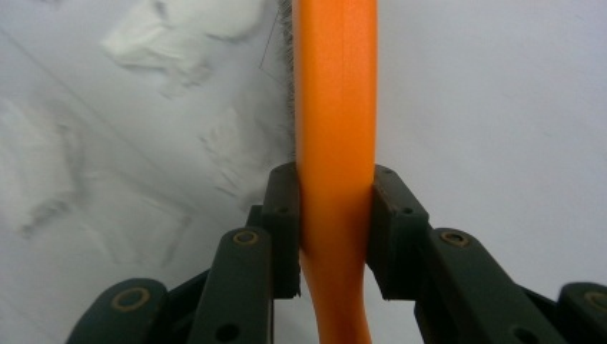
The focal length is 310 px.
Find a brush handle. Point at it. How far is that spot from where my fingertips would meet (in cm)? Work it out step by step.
Where the fingertips would meet: at (327, 189), depth ~ 11.2 cm
Brush handle: at (335, 23), depth ~ 8.0 cm
Forward = object depth - fingertip depth = 8.0 - 11.2 = -3.2 cm
Right of the fingertips ~ 0.0 cm
Down from the fingertips ~ -4.5 cm
Total distance = sqrt(forward**2 + right**2 + down**2) = sqrt((-3.2)**2 + 0.0**2 + (-4.5)**2) = 5.5 cm
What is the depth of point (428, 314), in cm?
7.0
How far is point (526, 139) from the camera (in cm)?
17.7
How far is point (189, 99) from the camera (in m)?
0.16
